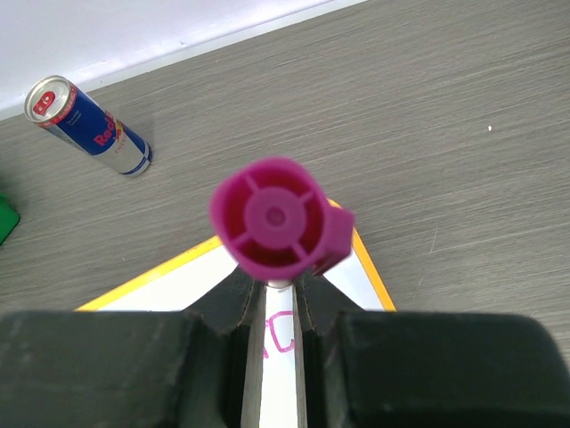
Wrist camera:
<question>For this photo, is the surface at (191, 84) or the surface at (517, 40) closer to the camera?</question>
<answer>the surface at (517, 40)</answer>
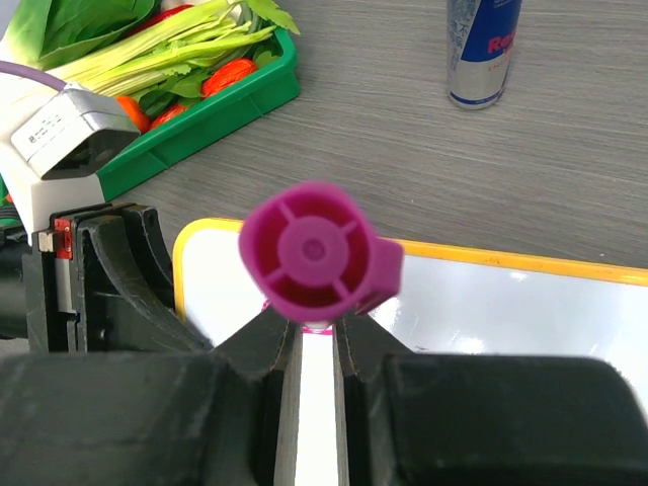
<question>For this photo, is the surface at (147, 196) or the surface at (133, 317) closer to the camera?</question>
<answer>the surface at (133, 317)</answer>
